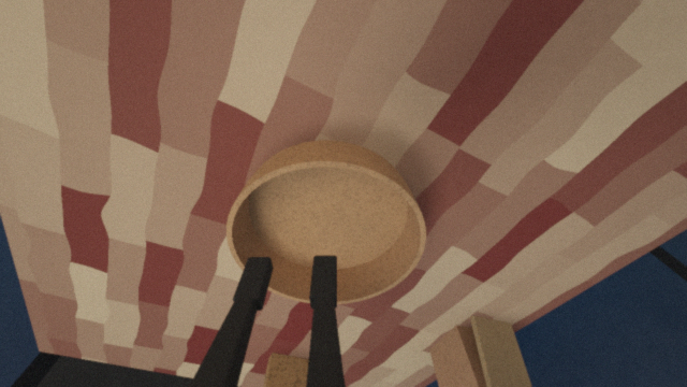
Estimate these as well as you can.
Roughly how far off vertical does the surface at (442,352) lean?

approximately 0 degrees

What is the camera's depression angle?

approximately 55 degrees

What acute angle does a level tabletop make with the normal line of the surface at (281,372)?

approximately 0 degrees

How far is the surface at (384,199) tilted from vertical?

approximately 90 degrees

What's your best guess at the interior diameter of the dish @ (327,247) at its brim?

approximately 5.5 inches

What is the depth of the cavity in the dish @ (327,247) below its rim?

approximately 1.3 inches

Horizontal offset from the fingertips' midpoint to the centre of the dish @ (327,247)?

approximately 2.5 inches

